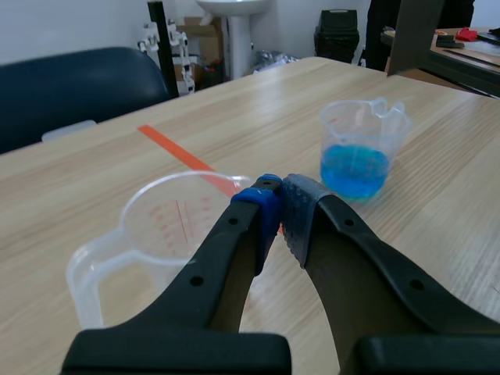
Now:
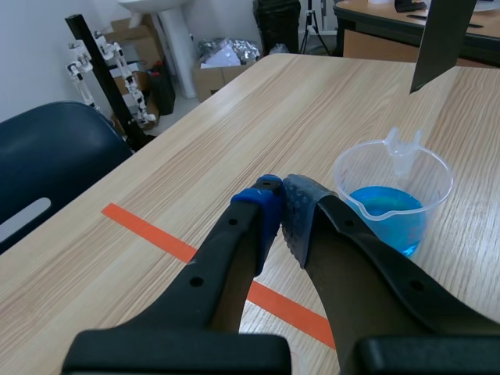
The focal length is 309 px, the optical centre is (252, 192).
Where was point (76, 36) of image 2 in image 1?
[152, 18]
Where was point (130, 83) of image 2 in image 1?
[186, 71]
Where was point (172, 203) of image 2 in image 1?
[195, 133]
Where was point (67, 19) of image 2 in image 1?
[149, 3]
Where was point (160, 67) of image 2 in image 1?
[217, 65]
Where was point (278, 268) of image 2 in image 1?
hidden
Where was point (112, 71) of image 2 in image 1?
[174, 58]
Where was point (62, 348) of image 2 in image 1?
[85, 196]
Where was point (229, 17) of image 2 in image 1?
[290, 35]
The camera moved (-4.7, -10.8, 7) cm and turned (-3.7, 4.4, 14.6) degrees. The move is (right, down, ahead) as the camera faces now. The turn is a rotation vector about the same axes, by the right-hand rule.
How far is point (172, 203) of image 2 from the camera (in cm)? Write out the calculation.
Same point in image 1: (195, 133)
Lens distortion: small
With the camera's turn undone = (195, 133) rotated by (3.7, -4.4, -14.6) degrees = (153, 131)
Disparity in y = 131 - 203 = -72 px
Pixels from centre = 131 - 192 = -61 px
Depth = (focal length * move down - pixels from centre * move ahead) / disparity = (309 * (-10.8) - (-61) * 7) / (-72) = (-3337.2 - (-427)) / (-72) = -2910.2 / (-72) = 40.4 cm
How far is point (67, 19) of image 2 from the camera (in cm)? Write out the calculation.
Same point in image 1: (149, 3)
Lens distortion: small
With the camera's turn undone = (149, 3) rotated by (3.7, -4.4, -14.6) degrees = (66, 5)
Disparity in y = 5 - 19 = -14 px
Pixels from centre = 5 - 192 = -187 px
Depth = (focal length * move down - pixels from centre * move ahead) / disparity = (309 * (-10.8) - (-187) * 7) / (-14) = (-3337.2 - (-1309)) / (-14) = -2028.2 / (-14) = 144.9 cm
